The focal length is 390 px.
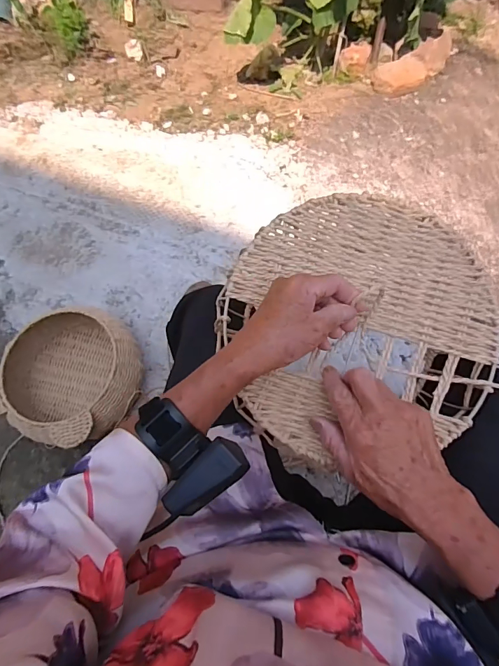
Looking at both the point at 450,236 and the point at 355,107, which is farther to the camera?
the point at 355,107

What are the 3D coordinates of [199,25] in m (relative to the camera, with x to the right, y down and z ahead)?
(-0.237, -1.453, 1.801)

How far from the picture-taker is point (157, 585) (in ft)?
1.098

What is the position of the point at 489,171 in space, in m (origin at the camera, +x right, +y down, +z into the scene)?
(0.841, -0.570, 1.383)

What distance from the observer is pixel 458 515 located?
0.316m

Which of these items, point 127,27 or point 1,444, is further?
point 127,27

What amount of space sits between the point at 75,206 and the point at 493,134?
1531 millimetres

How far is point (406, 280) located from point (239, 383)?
219mm

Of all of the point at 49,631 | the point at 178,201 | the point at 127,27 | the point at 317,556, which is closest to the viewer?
the point at 49,631

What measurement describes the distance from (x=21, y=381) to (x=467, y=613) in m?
0.925

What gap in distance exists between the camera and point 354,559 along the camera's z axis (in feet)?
1.033

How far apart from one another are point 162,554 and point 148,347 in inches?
27.01

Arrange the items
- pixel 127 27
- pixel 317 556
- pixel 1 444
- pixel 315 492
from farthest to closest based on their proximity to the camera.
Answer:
pixel 127 27 > pixel 1 444 > pixel 315 492 > pixel 317 556

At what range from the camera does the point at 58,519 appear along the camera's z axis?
0.277 metres

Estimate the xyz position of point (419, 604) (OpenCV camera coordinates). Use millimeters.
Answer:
(121, 194, 288)

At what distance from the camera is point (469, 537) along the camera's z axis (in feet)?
1.017

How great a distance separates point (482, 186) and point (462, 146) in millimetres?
198

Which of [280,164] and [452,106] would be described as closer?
[280,164]

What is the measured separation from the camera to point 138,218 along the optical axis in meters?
1.193

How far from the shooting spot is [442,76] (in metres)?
1.638

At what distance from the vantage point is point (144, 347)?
0.996 metres

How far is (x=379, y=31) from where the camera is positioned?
157.8 cm

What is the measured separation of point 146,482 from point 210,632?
0.356ft
